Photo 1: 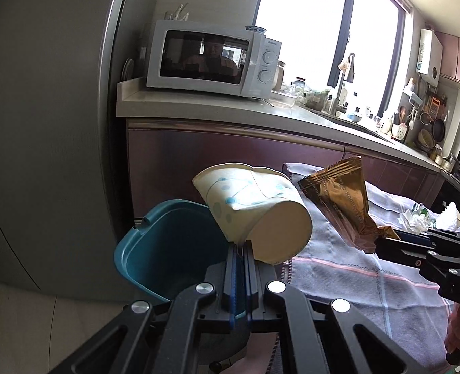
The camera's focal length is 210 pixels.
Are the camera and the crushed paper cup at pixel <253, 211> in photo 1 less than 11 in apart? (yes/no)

yes

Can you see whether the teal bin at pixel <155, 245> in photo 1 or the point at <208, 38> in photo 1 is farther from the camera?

the point at <208, 38> in photo 1

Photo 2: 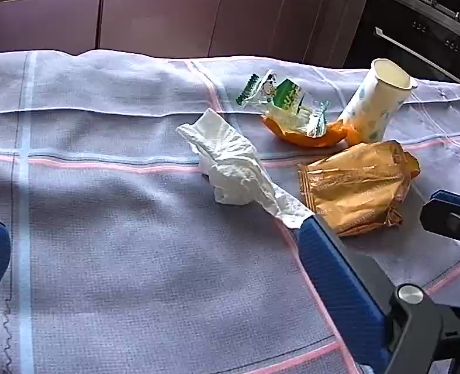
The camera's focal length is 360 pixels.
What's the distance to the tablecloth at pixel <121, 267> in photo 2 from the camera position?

approximately 7.2 in

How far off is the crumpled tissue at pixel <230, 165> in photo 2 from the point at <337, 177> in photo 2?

approximately 3.6 in

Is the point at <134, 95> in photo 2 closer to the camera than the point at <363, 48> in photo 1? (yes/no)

yes

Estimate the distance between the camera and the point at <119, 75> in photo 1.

approximately 17.1 in

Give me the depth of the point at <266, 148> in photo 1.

approximately 23.1 in

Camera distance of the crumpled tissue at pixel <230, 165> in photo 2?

approximately 9.0 in

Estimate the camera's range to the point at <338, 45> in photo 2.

approximately 62.6 in

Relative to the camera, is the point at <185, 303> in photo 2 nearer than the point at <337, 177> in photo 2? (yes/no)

yes

